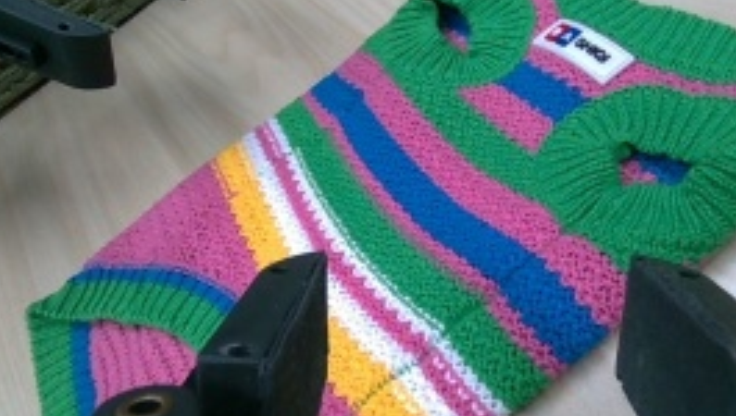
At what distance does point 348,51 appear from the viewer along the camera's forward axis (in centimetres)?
28.1

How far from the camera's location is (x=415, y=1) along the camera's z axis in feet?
0.819

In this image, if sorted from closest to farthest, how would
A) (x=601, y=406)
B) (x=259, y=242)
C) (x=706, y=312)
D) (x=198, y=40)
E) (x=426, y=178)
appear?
(x=706, y=312) < (x=601, y=406) < (x=426, y=178) < (x=259, y=242) < (x=198, y=40)

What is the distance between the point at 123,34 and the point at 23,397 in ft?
0.747

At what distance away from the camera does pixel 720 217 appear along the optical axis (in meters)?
0.151

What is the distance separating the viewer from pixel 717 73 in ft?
0.591

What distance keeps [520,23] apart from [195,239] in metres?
0.149

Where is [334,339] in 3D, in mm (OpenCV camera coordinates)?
(-10, 40, 183)

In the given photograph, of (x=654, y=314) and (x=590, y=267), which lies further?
(x=590, y=267)

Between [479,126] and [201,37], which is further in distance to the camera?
[201,37]

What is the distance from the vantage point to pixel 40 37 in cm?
19.7

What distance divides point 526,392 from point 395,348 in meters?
0.040

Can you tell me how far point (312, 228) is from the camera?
0.213m

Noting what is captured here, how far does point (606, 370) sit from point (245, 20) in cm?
26.1

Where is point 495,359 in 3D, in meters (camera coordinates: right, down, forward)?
(0.034, 0.041, 0.158)

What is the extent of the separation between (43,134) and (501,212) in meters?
0.283

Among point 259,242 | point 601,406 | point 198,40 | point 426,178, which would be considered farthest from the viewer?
point 198,40

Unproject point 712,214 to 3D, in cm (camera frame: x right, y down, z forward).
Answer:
(9.0, 0.2, 15.1)

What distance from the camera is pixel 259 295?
0.086 metres

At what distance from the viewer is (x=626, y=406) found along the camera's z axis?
146mm

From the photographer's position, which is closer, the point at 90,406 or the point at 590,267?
the point at 590,267

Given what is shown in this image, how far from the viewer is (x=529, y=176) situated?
0.611 feet

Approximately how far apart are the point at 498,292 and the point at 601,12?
0.118m
